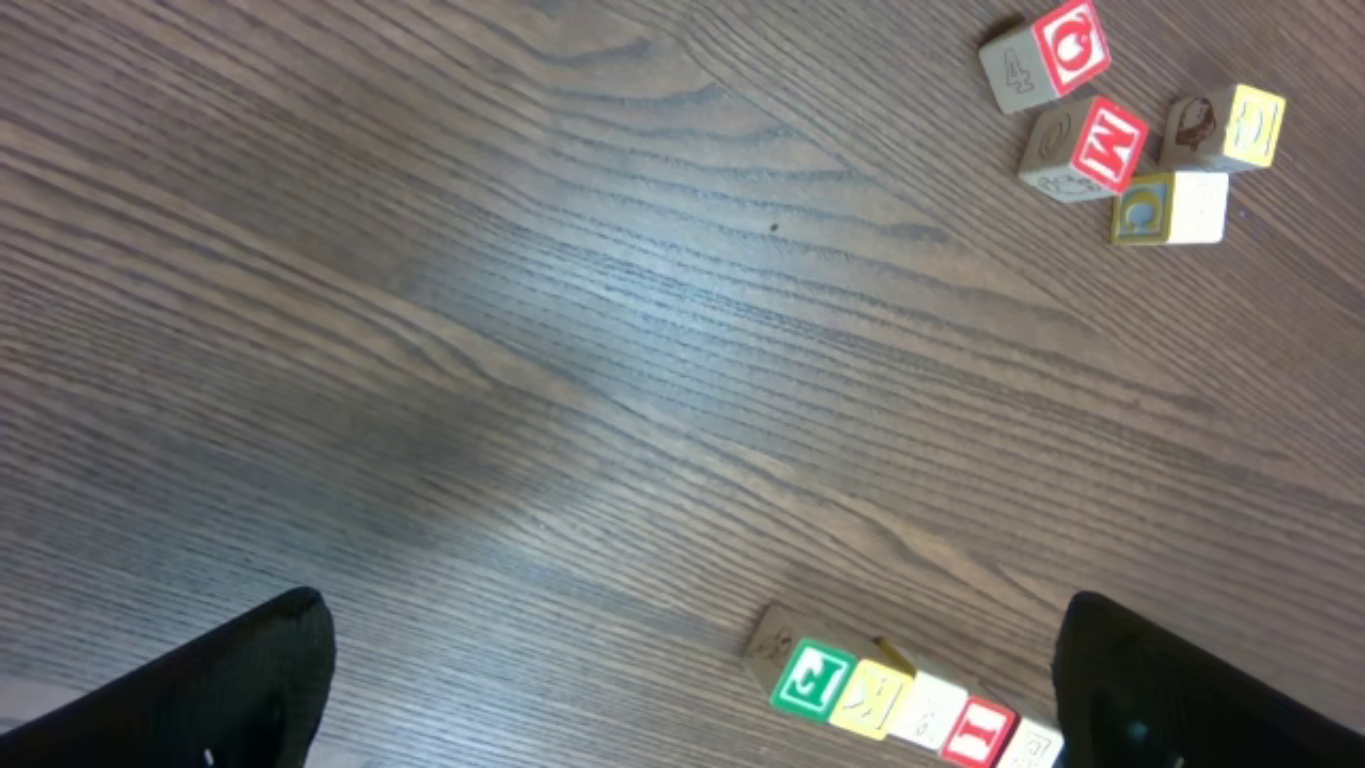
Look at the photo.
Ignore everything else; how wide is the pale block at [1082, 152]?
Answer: Measured across, the pale block at [1082, 152] comes to 4.3 cm.
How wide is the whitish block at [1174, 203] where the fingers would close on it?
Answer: The whitish block at [1174, 203] is approximately 3.0 cm in width.
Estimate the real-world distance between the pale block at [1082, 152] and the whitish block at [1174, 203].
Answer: Straight-line distance, the pale block at [1082, 152] to the whitish block at [1174, 203]: 5.5 cm.
